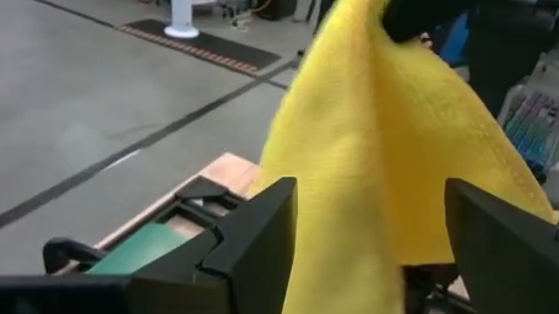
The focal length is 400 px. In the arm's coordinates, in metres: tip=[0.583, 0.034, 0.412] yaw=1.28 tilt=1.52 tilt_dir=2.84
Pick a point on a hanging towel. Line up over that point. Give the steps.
Hanging towel: pixel (368, 146)
Where the gripper would land: (372, 194)
Offset right in the image ≈ -0.004 m
Offset up in the image ≈ 0.005 m
Image right, in the arm's axes = (cos(yaw), sin(yaw)) = (cos(1.28), sin(1.28)) = (0.287, 0.958)
Image up, in the arm's axes = (-sin(yaw), cos(yaw)) = (-0.958, 0.287)
Move = offset right × image right + offset up × image up = -0.004 × (0.287, 0.958) + 0.005 × (-0.958, 0.287) = (-0.006, -0.002) m
New position = tip + move = (0.583, 0.034) + (-0.006, -0.002) = (0.577, 0.032) m
Length of the move = √((-0.006)² + (-0.002)²) = 0.006 m
Lined up to begin with (within 0.02 m)? 0.006 < 0.02, so yes
